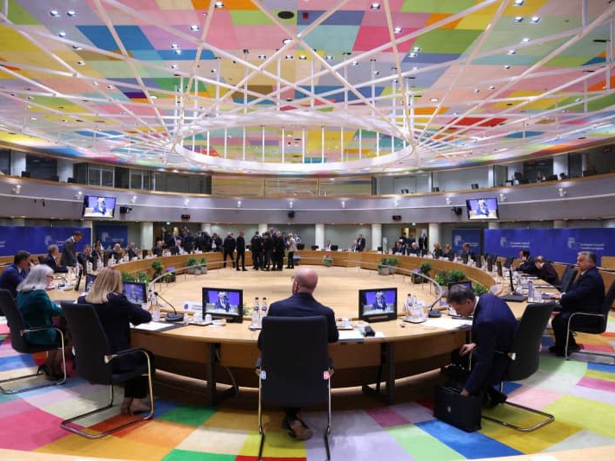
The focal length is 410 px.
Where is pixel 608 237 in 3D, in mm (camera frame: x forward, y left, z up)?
(14261, -10418, -255)

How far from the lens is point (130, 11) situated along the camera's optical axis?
521cm

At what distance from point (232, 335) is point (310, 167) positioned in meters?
14.7

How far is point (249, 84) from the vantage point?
1071 centimetres

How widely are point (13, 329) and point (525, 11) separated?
28.3ft

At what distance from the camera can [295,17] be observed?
22.9 feet

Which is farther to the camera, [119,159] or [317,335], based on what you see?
[119,159]

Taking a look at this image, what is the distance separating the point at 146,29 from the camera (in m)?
7.29

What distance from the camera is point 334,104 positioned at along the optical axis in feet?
28.6

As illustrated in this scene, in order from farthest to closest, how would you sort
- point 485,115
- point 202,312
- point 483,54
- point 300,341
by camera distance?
point 485,115
point 483,54
point 202,312
point 300,341

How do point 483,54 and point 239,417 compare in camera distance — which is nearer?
point 239,417

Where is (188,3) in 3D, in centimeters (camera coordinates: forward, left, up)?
(638, 188, 360)

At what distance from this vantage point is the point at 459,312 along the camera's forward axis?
3713 mm

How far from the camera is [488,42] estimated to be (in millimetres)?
8004

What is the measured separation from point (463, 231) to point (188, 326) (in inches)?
774

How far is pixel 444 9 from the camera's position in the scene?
667 cm

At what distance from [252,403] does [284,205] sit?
1969 centimetres

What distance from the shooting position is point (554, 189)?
16.8 m

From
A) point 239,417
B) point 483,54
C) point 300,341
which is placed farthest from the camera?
point 483,54

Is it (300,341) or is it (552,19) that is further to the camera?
(552,19)

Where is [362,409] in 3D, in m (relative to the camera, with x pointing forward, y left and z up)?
(4.09, -0.55, -1.80)

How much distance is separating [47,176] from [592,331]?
2017cm

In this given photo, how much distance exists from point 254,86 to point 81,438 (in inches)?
371
